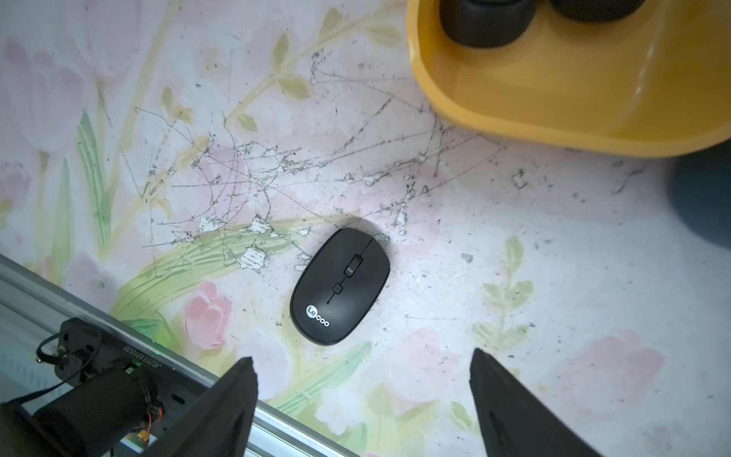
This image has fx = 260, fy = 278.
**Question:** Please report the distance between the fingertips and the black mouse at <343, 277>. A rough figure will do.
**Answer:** approximately 4 in

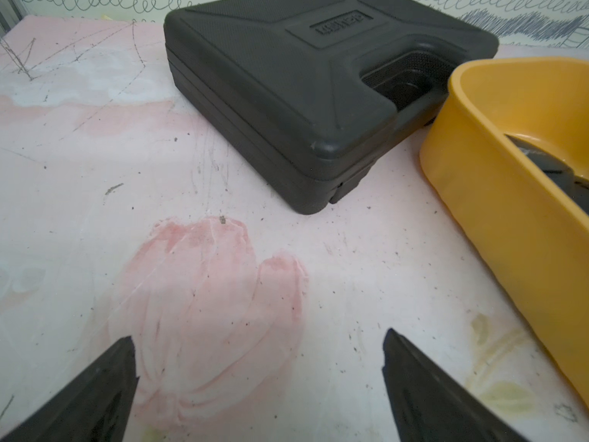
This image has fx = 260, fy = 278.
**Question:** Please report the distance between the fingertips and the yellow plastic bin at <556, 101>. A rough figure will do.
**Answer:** approximately 12 in

